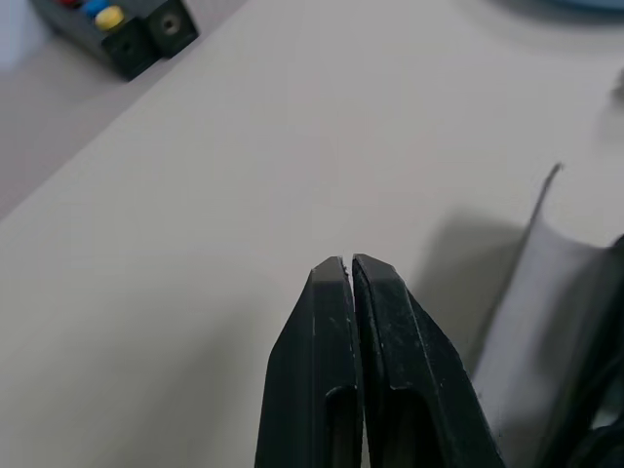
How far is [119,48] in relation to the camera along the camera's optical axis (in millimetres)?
334

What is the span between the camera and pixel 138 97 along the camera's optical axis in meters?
0.32

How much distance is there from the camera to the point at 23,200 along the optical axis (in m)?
0.29

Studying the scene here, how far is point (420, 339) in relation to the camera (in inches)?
2.56

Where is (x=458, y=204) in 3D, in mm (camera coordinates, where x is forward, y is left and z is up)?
(191, -73, 17)

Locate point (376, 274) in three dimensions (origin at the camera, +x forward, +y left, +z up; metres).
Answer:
(0.080, -0.013, -0.008)

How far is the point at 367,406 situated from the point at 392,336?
0.045ft

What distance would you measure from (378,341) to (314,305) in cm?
1.4

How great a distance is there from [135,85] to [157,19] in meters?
0.06

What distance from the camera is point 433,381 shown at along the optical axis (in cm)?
5.9

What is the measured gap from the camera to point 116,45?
33.2 cm

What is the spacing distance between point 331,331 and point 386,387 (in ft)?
0.04

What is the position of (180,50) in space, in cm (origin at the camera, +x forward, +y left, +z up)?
(34.8, 12.4, 17.5)

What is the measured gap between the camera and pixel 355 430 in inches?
2.37

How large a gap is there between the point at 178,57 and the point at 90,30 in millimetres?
84

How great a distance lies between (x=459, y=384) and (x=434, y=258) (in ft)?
0.41

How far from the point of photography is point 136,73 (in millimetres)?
343

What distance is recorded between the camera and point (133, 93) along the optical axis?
13.04 inches
